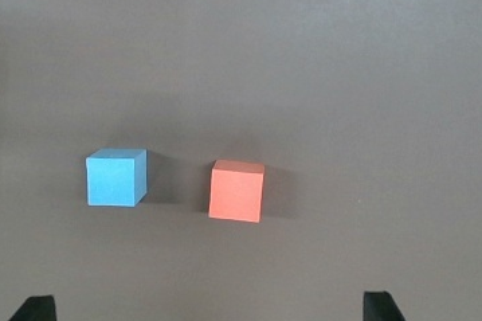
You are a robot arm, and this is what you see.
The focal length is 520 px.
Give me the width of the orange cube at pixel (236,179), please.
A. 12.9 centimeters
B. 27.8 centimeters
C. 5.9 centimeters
C
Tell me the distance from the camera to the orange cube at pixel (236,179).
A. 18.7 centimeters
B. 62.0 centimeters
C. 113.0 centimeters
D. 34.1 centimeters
B
